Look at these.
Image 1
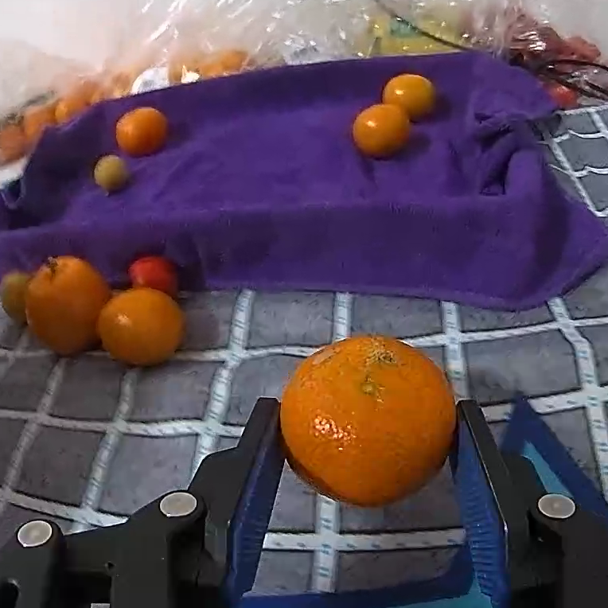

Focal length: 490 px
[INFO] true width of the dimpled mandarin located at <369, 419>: 40 millimeters
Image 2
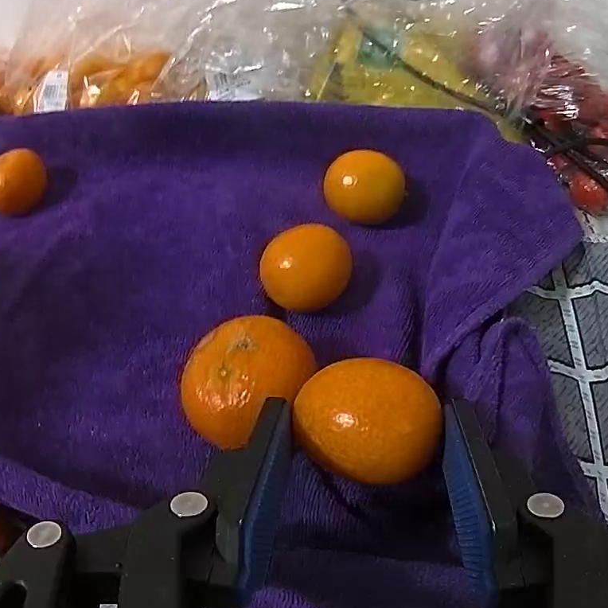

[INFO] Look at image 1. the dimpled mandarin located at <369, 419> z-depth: 100 millimeters
